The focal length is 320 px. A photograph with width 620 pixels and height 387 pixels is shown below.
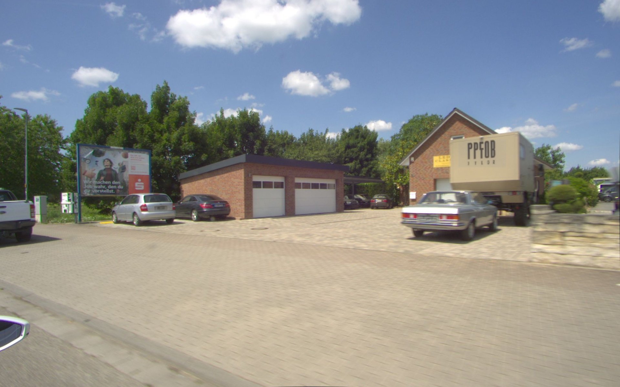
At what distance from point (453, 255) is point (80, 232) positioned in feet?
43.8

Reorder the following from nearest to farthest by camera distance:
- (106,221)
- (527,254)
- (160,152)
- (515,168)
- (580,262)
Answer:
(580,262)
(527,254)
(515,168)
(106,221)
(160,152)

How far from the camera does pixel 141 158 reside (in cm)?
1972

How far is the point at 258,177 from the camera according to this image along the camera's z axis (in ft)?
59.8

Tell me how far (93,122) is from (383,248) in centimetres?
2542

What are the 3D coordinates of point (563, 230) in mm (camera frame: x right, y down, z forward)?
(4542, 531, 5690)

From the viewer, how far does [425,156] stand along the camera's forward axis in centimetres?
2150

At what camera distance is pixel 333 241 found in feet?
29.8

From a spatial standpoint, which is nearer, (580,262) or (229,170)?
(580,262)

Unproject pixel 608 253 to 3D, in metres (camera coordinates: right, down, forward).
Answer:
(5.06, 0.89, 5.39)

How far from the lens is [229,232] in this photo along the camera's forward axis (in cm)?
1187

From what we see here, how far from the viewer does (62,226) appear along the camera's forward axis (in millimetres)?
14705

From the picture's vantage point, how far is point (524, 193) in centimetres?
1183

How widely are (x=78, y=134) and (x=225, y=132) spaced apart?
38.3ft

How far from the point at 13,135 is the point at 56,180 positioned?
17.0 ft

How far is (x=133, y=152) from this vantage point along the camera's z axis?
1941cm

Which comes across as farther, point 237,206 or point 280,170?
point 280,170

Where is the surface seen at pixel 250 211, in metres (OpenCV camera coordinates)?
(-3.30, 0.65, 17.42)

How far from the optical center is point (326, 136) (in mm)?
38413

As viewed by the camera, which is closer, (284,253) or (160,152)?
(284,253)

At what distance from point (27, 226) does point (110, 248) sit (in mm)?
3892

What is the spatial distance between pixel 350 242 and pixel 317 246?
119 centimetres

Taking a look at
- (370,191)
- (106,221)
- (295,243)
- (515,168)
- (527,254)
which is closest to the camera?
(527,254)
